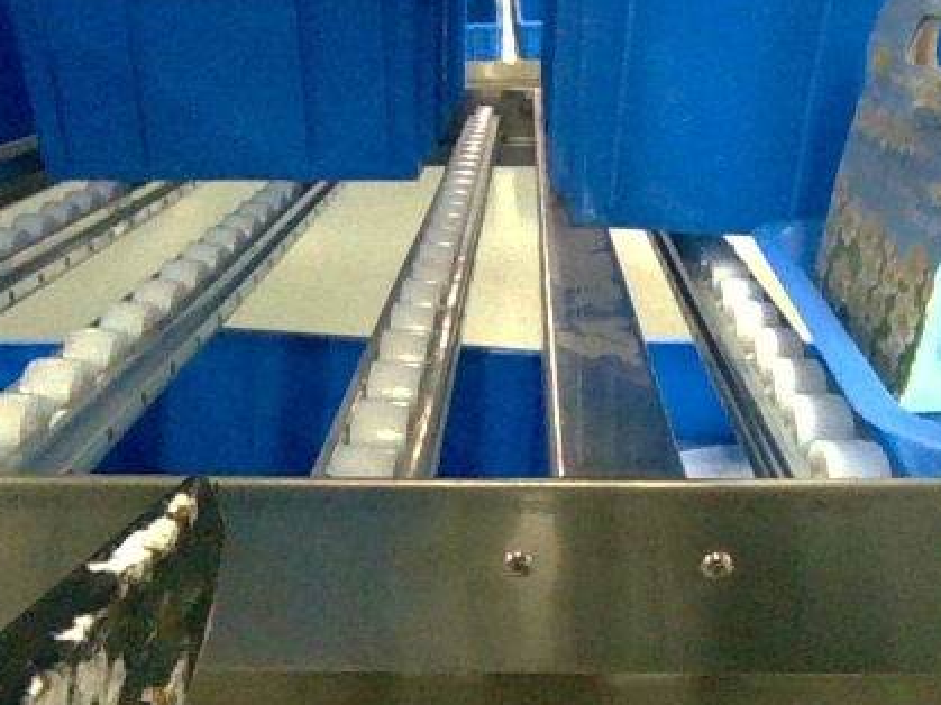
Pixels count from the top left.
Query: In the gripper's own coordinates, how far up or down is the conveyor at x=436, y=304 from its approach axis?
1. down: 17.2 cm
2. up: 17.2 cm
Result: 1
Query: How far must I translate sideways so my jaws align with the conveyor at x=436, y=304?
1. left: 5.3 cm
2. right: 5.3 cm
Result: 1
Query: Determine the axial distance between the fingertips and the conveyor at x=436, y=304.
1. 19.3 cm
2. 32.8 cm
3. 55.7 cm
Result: 2
